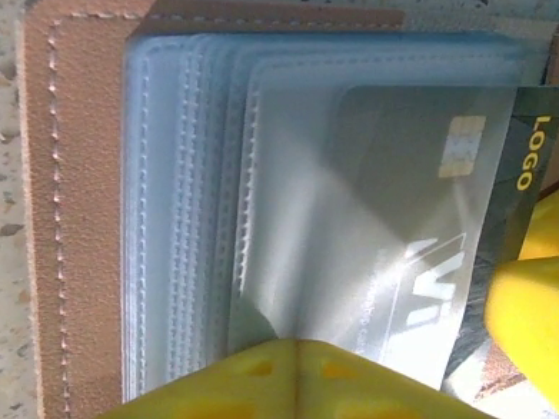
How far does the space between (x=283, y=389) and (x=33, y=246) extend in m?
0.039

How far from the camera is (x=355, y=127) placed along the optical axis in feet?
0.270

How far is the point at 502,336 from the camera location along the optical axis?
111 mm

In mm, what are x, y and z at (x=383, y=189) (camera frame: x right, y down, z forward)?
(17, -3, 90)

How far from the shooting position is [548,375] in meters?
0.103

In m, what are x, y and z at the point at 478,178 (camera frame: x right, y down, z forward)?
(0.036, -0.006, 0.101)

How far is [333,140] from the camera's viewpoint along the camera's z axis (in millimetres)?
81

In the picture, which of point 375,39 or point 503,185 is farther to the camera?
point 503,185

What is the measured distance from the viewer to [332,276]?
9.3 cm

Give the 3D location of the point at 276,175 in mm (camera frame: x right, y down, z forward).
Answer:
(0, -5, 79)

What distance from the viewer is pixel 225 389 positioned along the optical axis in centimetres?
7.4

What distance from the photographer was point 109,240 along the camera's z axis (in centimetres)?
8.0

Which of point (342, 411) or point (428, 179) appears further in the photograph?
point (428, 179)

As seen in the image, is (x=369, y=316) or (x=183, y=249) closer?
(x=183, y=249)

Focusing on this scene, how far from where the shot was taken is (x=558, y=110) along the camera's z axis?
10.6 centimetres

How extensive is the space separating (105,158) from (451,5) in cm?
6.8

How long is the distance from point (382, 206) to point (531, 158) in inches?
1.44

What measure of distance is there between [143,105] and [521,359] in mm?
85

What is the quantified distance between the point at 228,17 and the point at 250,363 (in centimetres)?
4.9

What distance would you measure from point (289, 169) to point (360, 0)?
0.033 metres

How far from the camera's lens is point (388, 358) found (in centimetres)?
11.2
